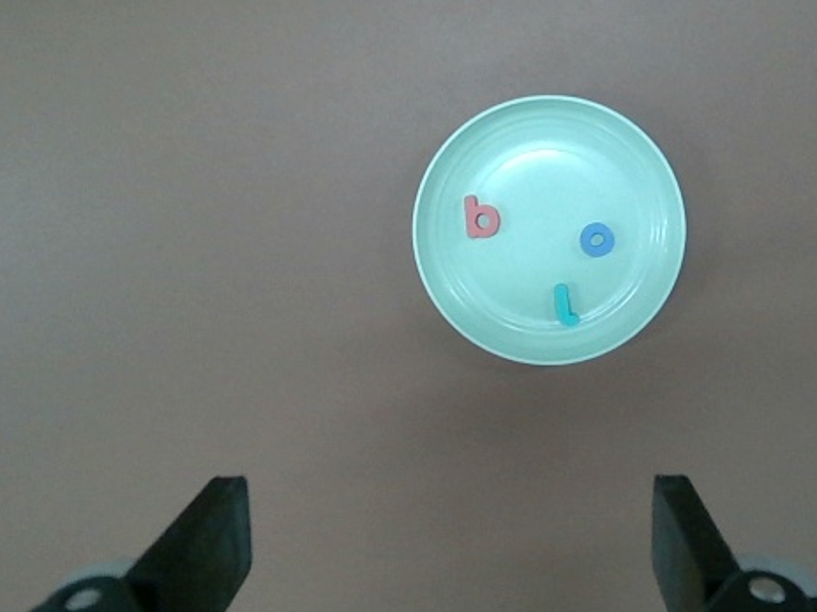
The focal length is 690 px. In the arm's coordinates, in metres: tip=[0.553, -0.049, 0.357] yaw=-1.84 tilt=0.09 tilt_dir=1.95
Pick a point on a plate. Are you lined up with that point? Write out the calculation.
Plate: pixel (551, 216)
Where the gripper would land: (516, 246)
Gap right in the picture ≈ 0.026 m
Gap up in the picture ≈ 0.023 m
Picture right, in the arm's axes = (cos(yaw), sin(yaw)) = (cos(-1.84), sin(-1.84)) = (-0.266, -0.964)
Picture up, in the arm's axes = (-sin(yaw), cos(yaw)) = (0.964, -0.266)
Move = gap right × picture right + gap up × picture up = 0.026 × (-0.266, -0.964) + 0.023 × (0.964, -0.266) = (0.015, -0.031) m
New position = tip + move = (0.553, -0.049) + (0.015, -0.031) = (0.568, -0.080) m
Distance to move = √(0.015² + (-0.031)²) = 0.034 m
Lined up (within 0.02 m)? 0.034 ≥ 0.02, so no
